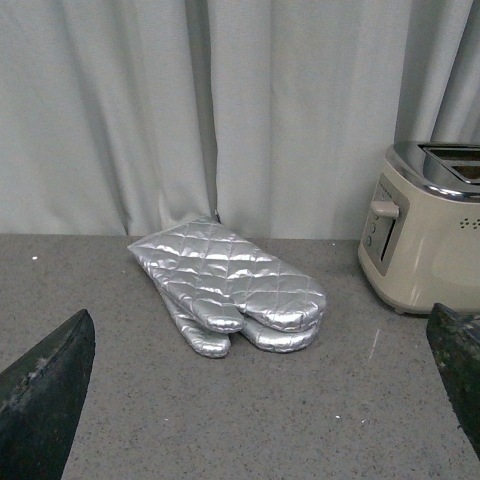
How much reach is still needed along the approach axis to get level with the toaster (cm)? 31.2 cm
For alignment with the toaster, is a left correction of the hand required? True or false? false
